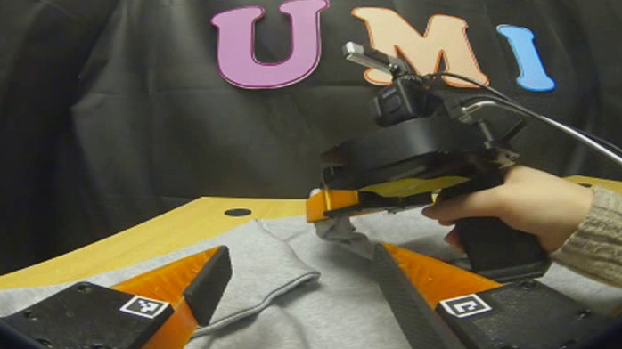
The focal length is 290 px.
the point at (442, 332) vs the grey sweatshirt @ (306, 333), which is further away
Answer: That's the grey sweatshirt @ (306, 333).
